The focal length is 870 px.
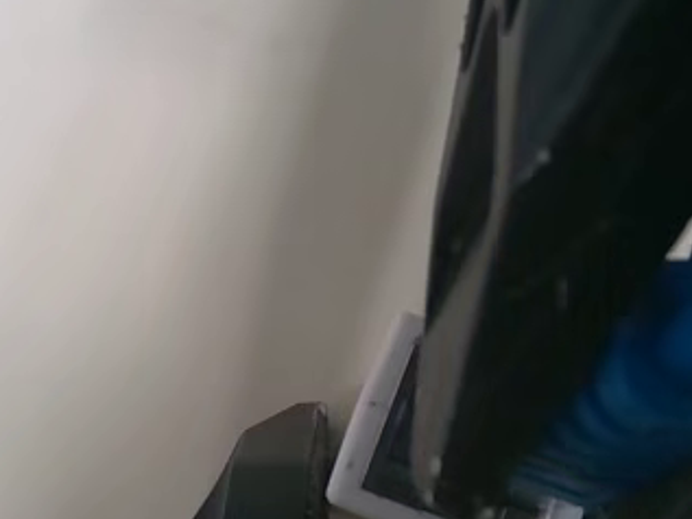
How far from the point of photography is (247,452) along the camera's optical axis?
0.081m

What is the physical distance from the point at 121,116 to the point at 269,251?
0.029 meters

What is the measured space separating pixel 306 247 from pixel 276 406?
22 millimetres

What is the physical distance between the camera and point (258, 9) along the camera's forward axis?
0.130 m

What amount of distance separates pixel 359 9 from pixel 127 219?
0.156 feet

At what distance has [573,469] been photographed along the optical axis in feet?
0.184

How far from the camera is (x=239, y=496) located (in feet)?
0.242

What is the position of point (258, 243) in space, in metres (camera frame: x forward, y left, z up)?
(0.112, 0.011, 0.002)

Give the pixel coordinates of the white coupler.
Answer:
(446,515)

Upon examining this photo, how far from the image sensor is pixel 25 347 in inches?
4.08

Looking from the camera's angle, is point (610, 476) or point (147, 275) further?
point (147, 275)

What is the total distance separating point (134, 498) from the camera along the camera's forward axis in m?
0.096

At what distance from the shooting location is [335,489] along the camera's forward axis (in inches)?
3.12

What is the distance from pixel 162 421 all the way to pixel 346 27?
6.4 cm

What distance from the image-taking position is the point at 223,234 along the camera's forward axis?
112 millimetres

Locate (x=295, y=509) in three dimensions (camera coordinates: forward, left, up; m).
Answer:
(0.072, 0.004, -0.021)

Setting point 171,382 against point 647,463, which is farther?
point 171,382
